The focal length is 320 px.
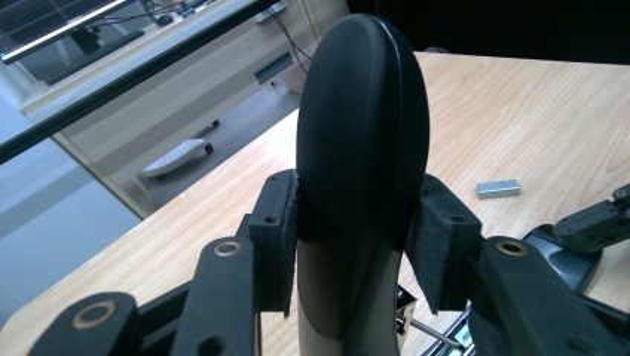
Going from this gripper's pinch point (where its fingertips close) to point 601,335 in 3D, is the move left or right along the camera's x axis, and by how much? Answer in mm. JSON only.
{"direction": "right", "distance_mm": 31}

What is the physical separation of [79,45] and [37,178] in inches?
29.54

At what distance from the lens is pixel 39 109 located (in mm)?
1079

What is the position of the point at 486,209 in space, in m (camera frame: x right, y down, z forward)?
(0.164, 0.031, 0.309)

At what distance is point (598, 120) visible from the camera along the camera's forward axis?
1.100ft

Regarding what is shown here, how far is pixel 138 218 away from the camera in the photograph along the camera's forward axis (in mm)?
1424

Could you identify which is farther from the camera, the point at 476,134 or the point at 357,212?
the point at 476,134

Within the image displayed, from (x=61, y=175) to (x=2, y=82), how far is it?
1.248 feet

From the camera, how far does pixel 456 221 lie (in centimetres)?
6.9

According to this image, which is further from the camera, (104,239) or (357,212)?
(104,239)

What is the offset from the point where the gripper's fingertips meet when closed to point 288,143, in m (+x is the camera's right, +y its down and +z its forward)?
(-0.054, -0.065, 0.424)

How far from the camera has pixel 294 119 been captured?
59.5 cm

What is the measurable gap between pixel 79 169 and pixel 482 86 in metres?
1.38

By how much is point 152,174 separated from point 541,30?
1.98 metres

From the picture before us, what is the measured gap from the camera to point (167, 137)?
4.720ft

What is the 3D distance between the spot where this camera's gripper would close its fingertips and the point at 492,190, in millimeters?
253

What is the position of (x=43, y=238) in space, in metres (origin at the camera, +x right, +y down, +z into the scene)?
(-1.040, 0.231, 1.223)

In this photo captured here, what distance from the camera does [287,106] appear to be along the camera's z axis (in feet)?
6.80

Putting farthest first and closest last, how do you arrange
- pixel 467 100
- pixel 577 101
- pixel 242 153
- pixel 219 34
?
pixel 219 34
pixel 242 153
pixel 467 100
pixel 577 101

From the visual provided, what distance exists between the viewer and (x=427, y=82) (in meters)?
0.52

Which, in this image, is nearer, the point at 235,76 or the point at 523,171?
the point at 523,171

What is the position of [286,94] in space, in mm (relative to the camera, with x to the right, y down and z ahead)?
(-203, -573, 2209)

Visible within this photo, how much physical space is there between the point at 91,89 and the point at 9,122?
348 millimetres

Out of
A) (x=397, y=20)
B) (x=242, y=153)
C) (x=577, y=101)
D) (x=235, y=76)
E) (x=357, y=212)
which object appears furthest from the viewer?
(x=235, y=76)

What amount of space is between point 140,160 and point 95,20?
27.68 inches

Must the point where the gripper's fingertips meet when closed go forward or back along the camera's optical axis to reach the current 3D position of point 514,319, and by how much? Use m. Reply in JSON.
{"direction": "back", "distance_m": 0.061}

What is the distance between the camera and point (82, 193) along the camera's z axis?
1.25m
